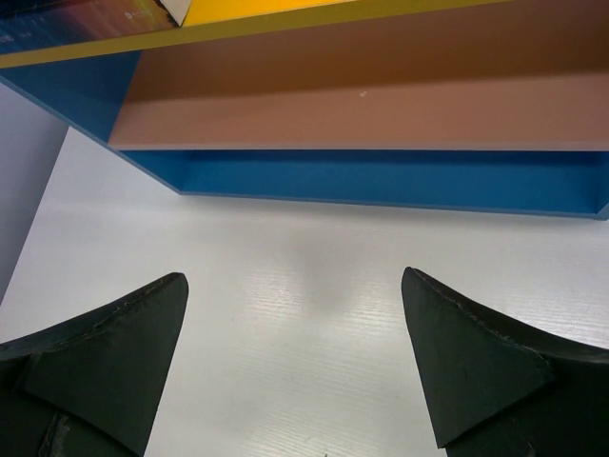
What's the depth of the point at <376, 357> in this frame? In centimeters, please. Its depth is about 38.0 cm.
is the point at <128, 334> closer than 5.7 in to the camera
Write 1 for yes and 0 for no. 1
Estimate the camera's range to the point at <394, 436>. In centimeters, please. Its depth is about 35.1 cm.
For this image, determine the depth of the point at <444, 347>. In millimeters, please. Somewhere near 103 mm.
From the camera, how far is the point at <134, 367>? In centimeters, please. It's about 10.4 cm away.
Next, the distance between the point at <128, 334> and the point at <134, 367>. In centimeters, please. roughly 1.0 cm
